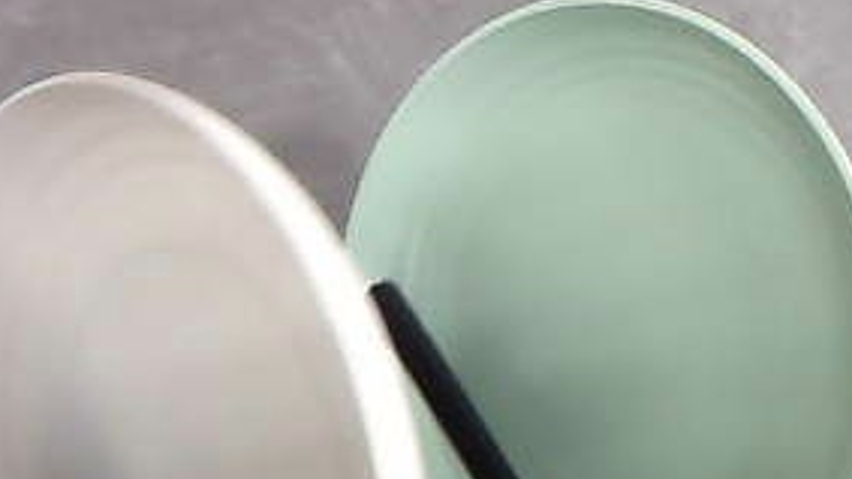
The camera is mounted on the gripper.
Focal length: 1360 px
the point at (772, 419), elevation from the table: 124 millimetres
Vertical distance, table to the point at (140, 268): 122 millimetres
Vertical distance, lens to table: 417 millimetres
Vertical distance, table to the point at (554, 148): 115 millimetres
